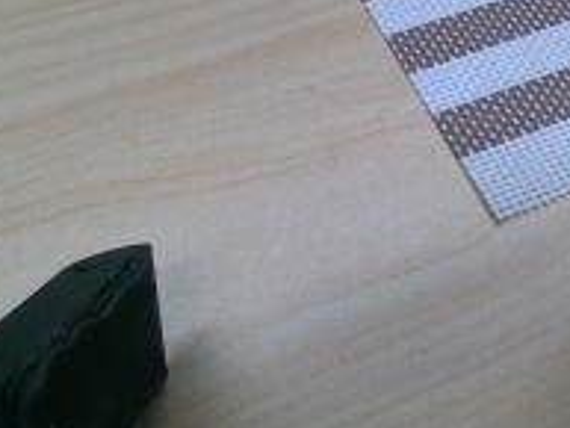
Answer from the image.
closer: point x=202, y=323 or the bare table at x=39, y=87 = point x=202, y=323
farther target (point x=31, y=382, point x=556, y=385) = point x=556, y=385
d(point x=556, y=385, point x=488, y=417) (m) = 0.012
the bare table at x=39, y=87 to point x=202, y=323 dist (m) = 0.064
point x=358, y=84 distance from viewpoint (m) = 0.131
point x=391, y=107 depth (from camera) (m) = 0.127
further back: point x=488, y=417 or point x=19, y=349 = point x=488, y=417
